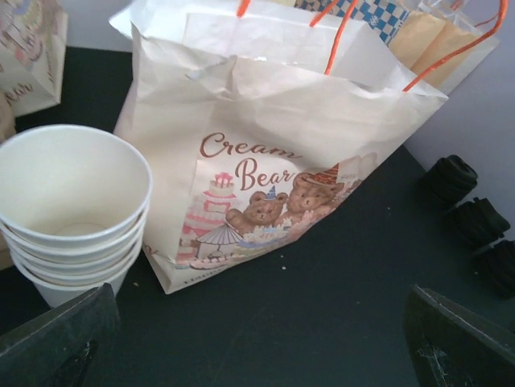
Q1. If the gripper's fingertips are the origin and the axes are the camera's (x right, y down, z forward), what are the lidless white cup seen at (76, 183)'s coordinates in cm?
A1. -13.5, -4.2, 13.5

